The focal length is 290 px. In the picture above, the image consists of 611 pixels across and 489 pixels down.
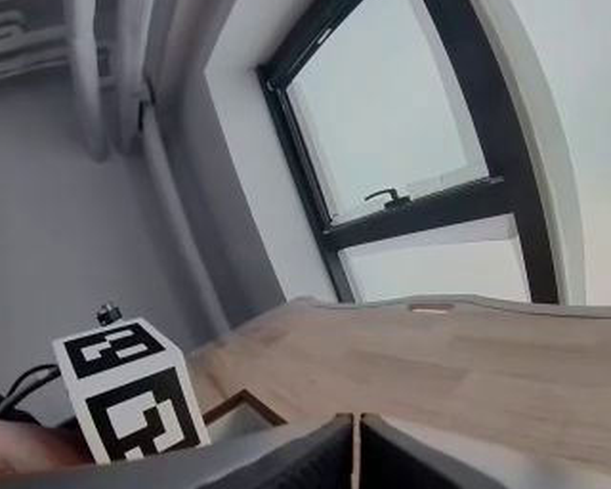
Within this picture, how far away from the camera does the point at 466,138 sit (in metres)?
0.734

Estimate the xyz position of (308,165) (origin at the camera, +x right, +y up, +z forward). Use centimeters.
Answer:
(0.8, 36.4, 132.0)

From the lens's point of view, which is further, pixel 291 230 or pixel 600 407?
pixel 291 230

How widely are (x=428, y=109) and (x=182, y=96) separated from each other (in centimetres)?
139.6

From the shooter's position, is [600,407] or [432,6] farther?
[432,6]

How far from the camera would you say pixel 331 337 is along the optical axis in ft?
1.946

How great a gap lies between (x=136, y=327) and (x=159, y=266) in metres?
2.084

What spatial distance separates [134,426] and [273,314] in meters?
0.896

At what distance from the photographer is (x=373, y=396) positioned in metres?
0.332

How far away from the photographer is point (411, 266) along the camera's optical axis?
1052mm

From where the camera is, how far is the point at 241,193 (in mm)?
1259

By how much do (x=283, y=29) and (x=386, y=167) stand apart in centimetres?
74.4

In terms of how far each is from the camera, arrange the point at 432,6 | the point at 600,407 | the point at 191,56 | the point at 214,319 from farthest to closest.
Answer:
1. the point at 214,319
2. the point at 191,56
3. the point at 432,6
4. the point at 600,407

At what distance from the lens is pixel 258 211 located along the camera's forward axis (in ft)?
4.087

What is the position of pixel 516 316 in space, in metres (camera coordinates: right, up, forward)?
(0.318, -0.106, 0.356)

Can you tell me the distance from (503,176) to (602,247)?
1.071 feet

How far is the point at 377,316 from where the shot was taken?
609 mm

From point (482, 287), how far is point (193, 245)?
1.520 meters

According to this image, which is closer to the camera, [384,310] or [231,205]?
[384,310]

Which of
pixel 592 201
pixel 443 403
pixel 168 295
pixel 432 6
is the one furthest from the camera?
pixel 168 295

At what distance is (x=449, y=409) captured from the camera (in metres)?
0.249

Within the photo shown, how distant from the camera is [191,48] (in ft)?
4.130

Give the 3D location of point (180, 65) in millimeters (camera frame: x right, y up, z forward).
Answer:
(-685, 945, 1411)
